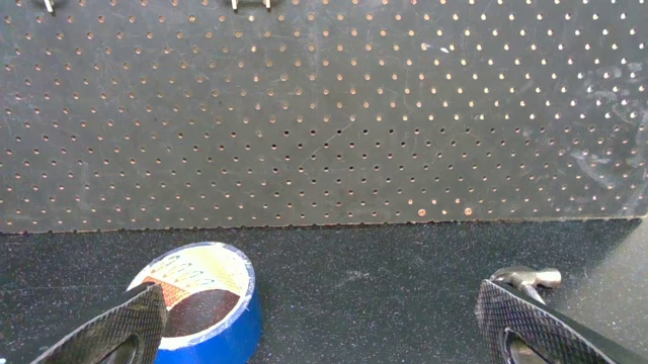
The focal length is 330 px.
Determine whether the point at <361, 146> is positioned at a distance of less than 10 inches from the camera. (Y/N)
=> N.
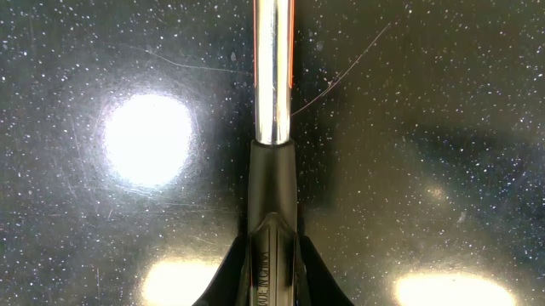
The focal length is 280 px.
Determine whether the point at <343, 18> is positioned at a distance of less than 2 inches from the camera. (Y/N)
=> N.
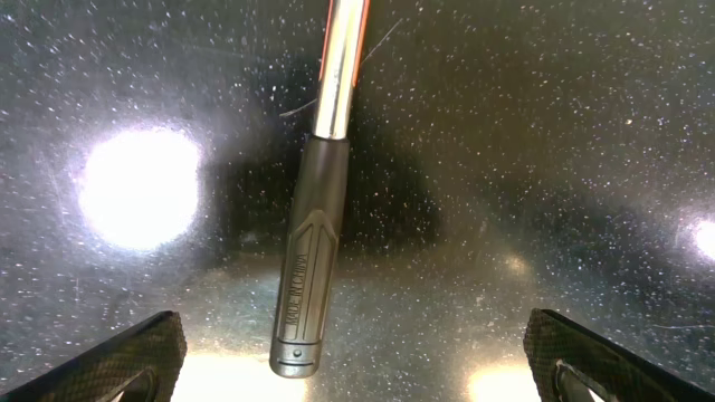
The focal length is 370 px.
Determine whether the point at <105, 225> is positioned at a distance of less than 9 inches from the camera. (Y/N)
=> Y.
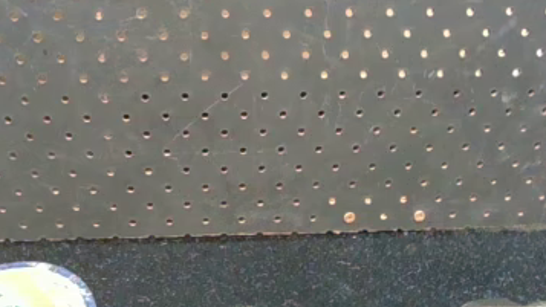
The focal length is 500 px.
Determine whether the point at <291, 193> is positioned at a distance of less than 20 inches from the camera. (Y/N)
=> Y.
